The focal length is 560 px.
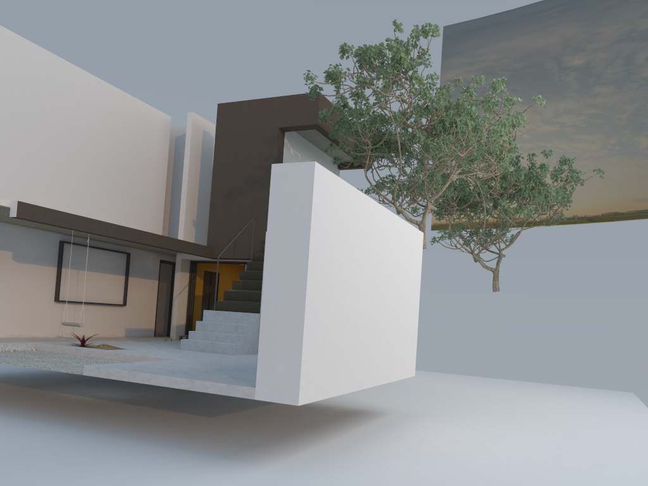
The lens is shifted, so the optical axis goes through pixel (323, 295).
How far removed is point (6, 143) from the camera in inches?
416

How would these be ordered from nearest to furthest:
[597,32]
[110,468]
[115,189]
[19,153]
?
1. [110,468]
2. [19,153]
3. [115,189]
4. [597,32]

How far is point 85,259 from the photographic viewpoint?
12355 millimetres

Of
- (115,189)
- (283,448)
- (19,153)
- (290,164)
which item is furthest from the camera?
(115,189)

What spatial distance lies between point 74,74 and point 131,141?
1.96 m

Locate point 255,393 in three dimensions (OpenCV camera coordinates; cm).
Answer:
(-67, 97, 552)

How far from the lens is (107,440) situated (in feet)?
20.0

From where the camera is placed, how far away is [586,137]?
2027 cm

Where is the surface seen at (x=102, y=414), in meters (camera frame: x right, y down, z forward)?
(-2.98, 1.59, 7.51)

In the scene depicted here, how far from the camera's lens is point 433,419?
8888 mm

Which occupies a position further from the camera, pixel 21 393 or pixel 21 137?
pixel 21 137

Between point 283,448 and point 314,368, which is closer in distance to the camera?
point 314,368

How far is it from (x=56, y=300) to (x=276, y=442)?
24.1 feet

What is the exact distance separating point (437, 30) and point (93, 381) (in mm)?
8644

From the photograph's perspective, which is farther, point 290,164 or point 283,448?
point 283,448

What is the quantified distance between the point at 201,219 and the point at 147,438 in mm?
9313

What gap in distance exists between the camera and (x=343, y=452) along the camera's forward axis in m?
6.29

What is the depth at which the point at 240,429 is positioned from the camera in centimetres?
714

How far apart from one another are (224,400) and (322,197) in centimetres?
490

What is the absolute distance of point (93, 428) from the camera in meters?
6.61

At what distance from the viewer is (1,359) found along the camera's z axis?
297 inches

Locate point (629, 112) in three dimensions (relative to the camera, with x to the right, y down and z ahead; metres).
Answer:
(10.54, -6.31, 19.29)

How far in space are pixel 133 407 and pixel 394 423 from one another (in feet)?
12.6
